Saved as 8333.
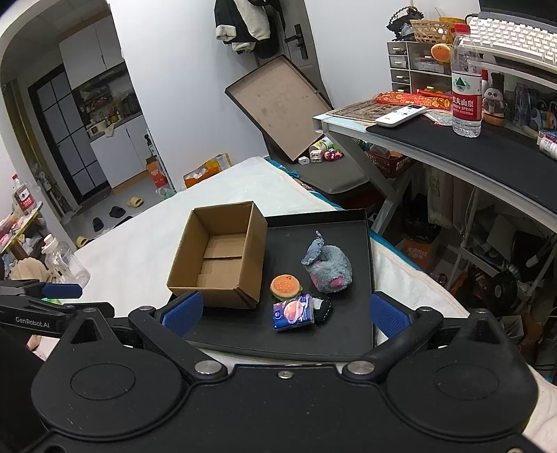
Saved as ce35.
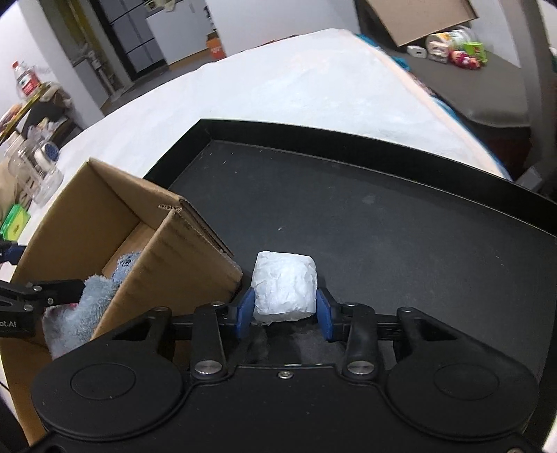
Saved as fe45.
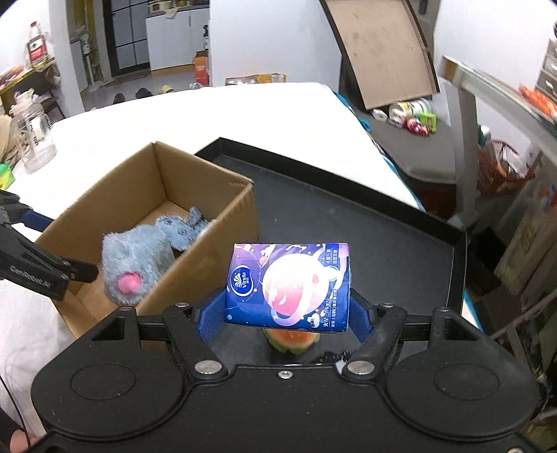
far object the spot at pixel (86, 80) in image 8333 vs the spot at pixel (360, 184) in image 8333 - the spot at pixel (86, 80) in image 8333
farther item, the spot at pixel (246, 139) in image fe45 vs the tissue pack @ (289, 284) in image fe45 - the spot at pixel (246, 139) in image fe45
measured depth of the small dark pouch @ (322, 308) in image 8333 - 43 cm
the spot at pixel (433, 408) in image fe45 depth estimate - 4 cm
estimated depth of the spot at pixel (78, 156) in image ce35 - 50 cm
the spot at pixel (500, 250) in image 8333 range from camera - 60 cm
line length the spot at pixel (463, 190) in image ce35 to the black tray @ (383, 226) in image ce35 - 8 cm
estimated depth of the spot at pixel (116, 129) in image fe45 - 52 cm
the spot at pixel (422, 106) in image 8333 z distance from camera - 50 cm
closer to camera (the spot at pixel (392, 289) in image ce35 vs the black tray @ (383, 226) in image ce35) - the spot at pixel (392, 289) in image ce35
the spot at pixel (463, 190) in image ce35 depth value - 18 cm
